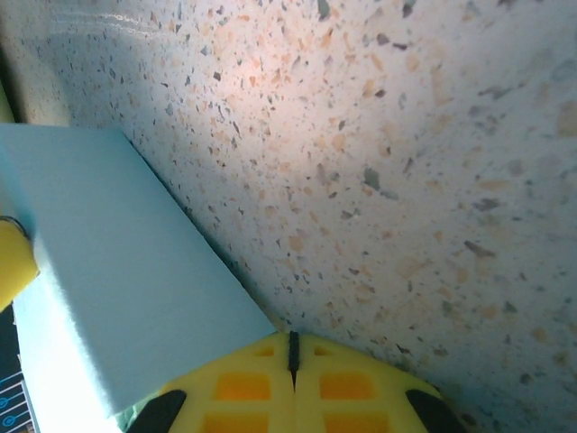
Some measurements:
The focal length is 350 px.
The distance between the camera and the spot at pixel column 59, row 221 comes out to 3.5 inches.
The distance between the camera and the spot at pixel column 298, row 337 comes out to 3.3 inches.
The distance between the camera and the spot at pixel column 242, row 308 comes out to 3.8 inches.
